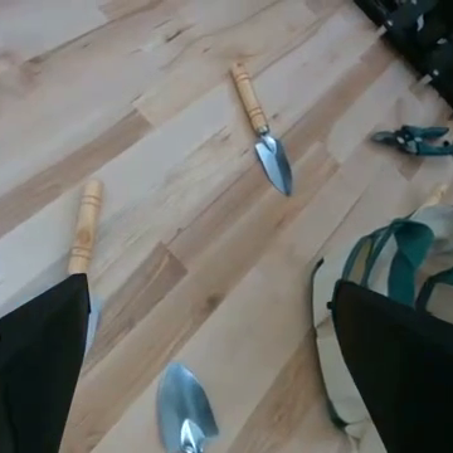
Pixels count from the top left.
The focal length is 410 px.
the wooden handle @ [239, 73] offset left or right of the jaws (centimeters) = 5.5 to the right
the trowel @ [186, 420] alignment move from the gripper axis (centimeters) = 0.9 to the left and 21.2 down
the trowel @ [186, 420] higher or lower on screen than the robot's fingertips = lower
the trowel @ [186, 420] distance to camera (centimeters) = 34.2
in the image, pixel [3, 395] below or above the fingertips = below
